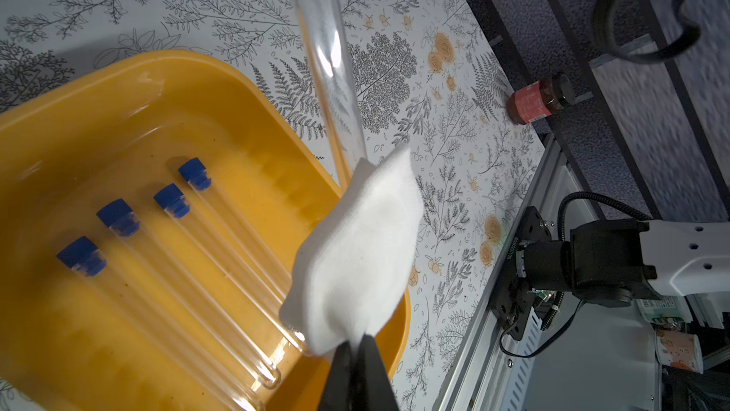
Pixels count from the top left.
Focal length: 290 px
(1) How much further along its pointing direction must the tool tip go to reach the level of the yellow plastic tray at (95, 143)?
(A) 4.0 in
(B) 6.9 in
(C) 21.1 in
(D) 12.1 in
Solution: A
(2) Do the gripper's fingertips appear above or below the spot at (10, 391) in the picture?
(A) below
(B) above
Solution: B
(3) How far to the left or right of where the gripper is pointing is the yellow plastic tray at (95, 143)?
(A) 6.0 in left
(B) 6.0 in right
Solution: A
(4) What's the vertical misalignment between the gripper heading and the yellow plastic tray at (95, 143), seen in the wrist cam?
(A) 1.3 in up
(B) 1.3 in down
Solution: A
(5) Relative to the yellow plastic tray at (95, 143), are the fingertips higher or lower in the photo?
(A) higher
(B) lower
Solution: B
